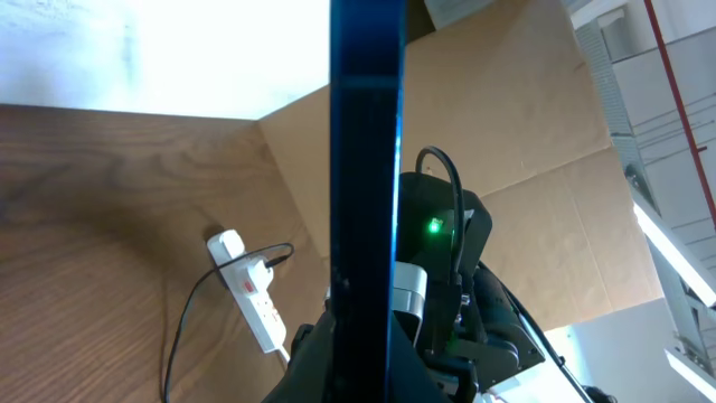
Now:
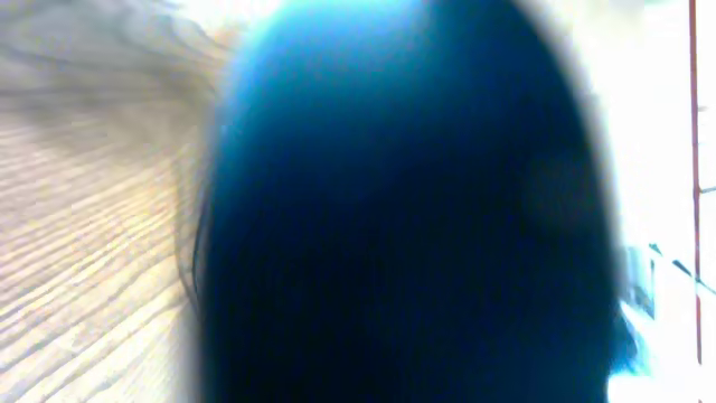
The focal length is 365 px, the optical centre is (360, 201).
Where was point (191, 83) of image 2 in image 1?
[178, 207]
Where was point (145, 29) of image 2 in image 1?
[135, 171]
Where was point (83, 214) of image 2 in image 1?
[63, 355]
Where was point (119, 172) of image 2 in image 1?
[101, 308]
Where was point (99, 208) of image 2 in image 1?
[79, 346]
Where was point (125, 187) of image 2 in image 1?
[107, 320]
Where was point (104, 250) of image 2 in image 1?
[81, 386]
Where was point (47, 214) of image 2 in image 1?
[28, 363]
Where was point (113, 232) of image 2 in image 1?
[91, 367]
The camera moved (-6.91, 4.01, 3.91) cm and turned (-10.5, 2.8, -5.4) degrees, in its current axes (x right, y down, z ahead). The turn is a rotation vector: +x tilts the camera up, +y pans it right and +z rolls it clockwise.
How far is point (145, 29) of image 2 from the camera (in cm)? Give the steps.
In image 1: (135, 171)
Lens distortion: small
Without the rotation = (135, 171) rotated by (10.5, -2.8, 5.4) degrees = (107, 76)
Disparity in y = 76 - 29 = 47 px
Pixels from centre = 76 - 201 = -125 px
Depth = (focal length * move down - pixels from centre * move ahead) / disparity = (365 * 4.01 - (-125) * 3.91) / 47 = (1463.65 - (-488.75)) / 47 = 1952.4 / 47 = 41.5 cm
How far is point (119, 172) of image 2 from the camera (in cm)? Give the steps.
In image 1: (101, 308)
Lens distortion: small
Without the rotation = (101, 308) rotated by (10.5, -2.8, 5.4) degrees = (76, 216)
Disparity in y = 216 - 172 = 44 px
Pixels from centre = 216 - 201 = 15 px
Depth = (focal length * move down - pixels from centre * move ahead) / disparity = (365 * 4.01 - 15 * 3.91) / 44 = (1463.65 - 58.65) / 44 = 1405 / 44 = 31.9 cm
